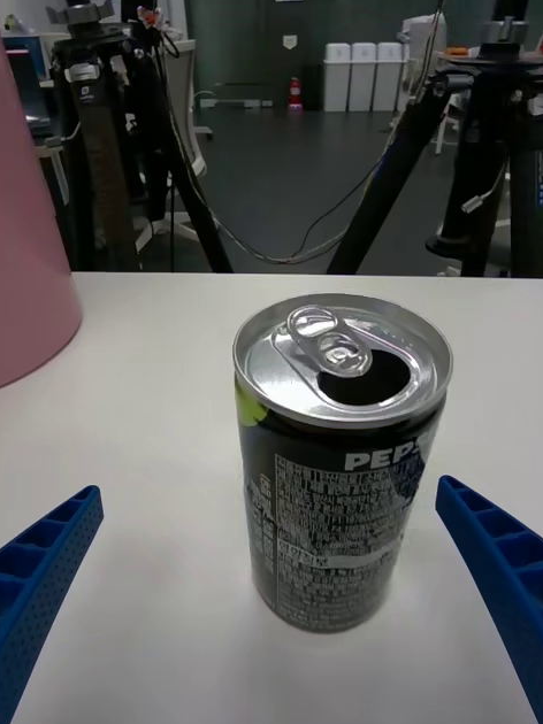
- Is the point at [308, 55] further back in the scene than the point at [255, 607]? Yes or no?
- yes
- How far is the point at [83, 317] from me, looking through this camera, in meters? A rough figure will do.
- 0.3 metres
- please estimate depth for the point at [288, 174]
I need it in meters. A rough figure will do.
- 3.5 metres
- The point at [166, 320] is how far from the camera, in meters? A rough figure will do.
- 0.3 metres
- From the camera, how far is the point at [357, 105], in meters? A rough figure will do.
- 5.7 metres
- depth of the point at [205, 114]
I need it in meters. A rough figure will do.
- 5.8 metres
- Next, the distance between the point at [205, 114] and the point at [83, 317]. I need it in meters. A rough figure will do.
- 6.4 metres
